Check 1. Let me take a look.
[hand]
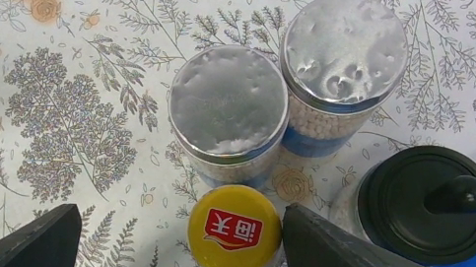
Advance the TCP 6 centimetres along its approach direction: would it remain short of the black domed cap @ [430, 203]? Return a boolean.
false
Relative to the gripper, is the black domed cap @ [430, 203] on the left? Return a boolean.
false
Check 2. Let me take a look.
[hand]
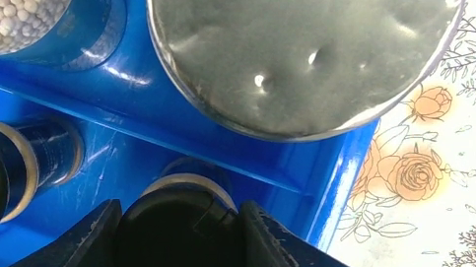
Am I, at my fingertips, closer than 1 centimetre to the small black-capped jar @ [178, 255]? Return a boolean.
false
